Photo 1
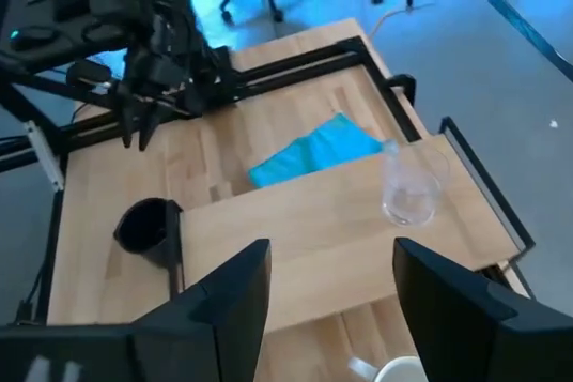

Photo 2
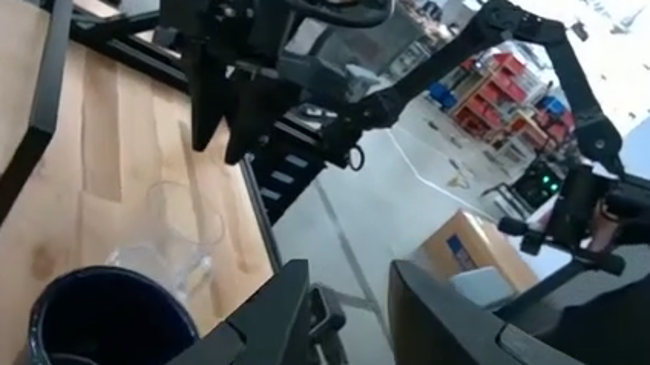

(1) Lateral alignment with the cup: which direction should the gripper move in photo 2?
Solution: Left
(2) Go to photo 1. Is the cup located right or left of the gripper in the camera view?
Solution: Right
